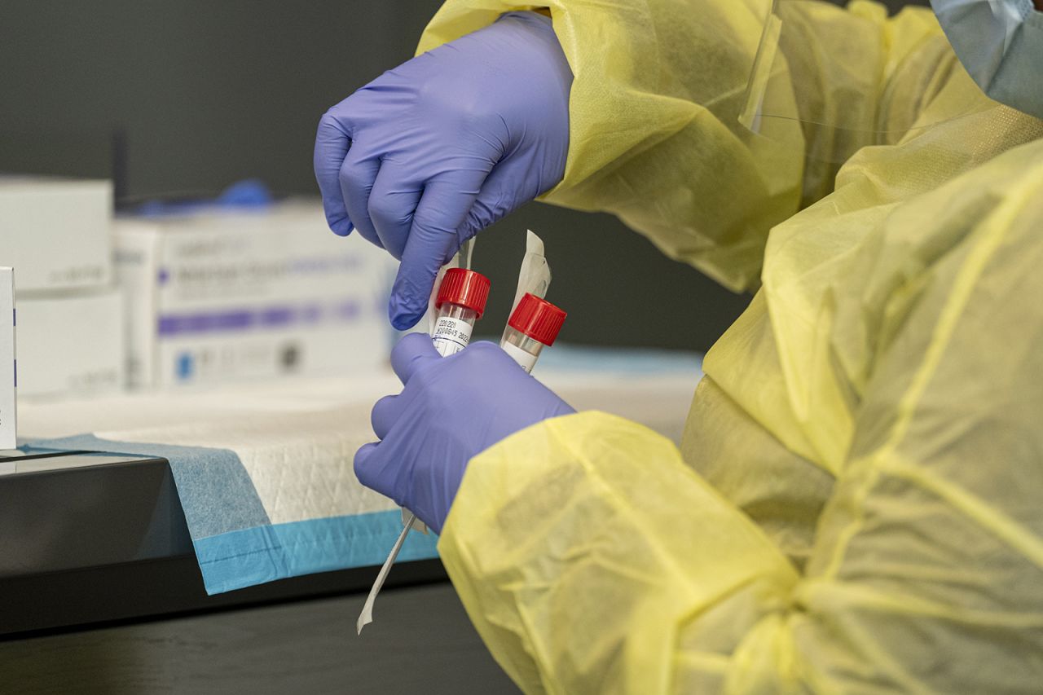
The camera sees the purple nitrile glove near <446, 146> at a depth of 23 inches.
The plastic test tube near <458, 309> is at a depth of 23 inches.
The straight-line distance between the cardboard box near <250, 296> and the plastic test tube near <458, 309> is 16 inches.
